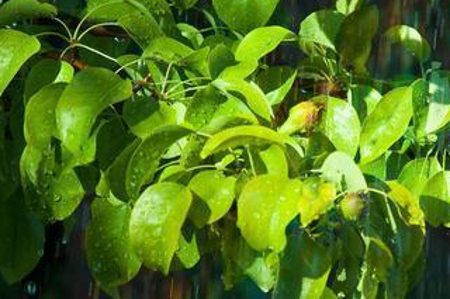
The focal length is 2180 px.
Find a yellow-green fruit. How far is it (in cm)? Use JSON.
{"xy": [300, 118], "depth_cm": 147.0}
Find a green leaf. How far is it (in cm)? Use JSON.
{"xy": [159, 223], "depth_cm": 134.2}
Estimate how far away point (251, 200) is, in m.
1.322
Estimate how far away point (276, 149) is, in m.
1.350
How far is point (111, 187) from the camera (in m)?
1.394
